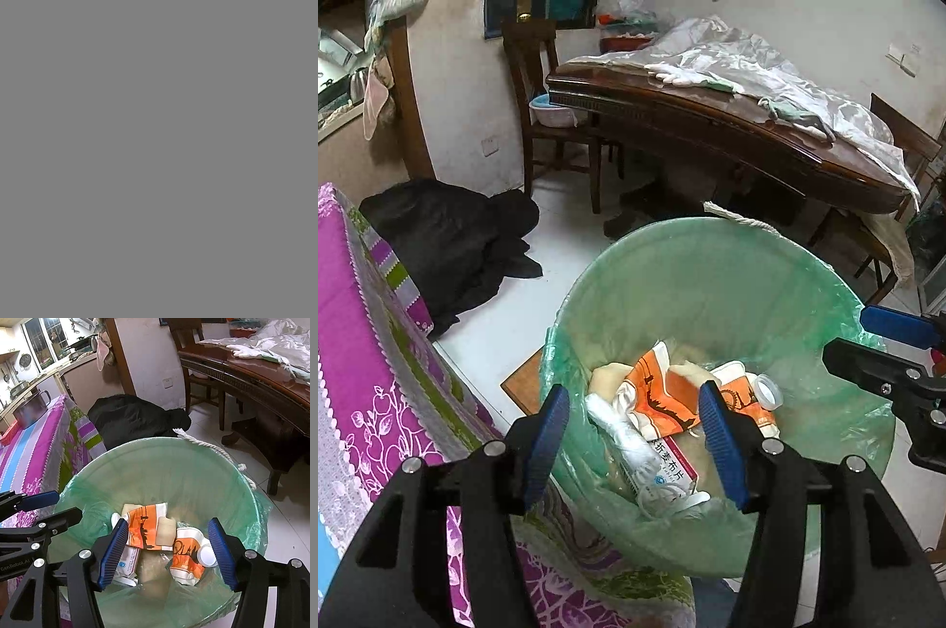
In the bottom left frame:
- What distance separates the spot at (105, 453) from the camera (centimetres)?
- 23.5cm
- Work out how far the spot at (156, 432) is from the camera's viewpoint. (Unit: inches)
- 49.7in
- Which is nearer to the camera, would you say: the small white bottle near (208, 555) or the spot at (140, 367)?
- The small white bottle near (208, 555)
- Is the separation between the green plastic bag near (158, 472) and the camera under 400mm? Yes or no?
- Yes
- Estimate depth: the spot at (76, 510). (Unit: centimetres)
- 15.0cm
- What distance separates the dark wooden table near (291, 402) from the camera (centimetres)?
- 24.2cm
